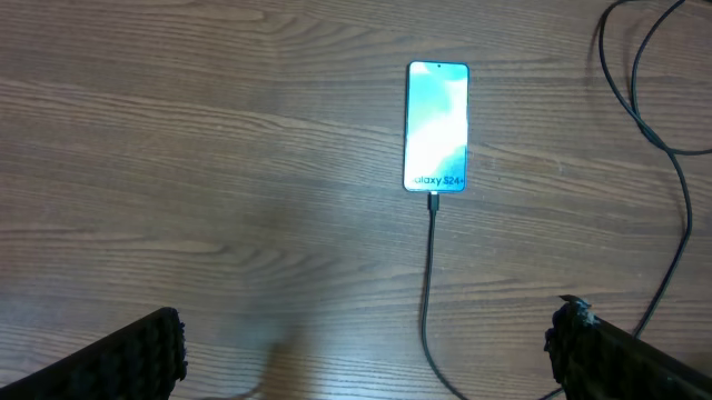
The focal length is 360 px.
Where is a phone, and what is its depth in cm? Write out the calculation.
Location: (438, 79)
Endpoints: (434, 191), (438, 62)
Size in pixels = sqrt((438 - 434)^2 + (191 - 62)^2) = 129 px
Physical size ≈ 15.7 cm
Depth = focal length * physical size / size in pixels = 360 * 15.7 / 129 = 43.8 cm
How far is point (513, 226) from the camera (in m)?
0.453
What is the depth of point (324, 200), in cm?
43.7
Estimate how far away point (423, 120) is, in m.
0.437
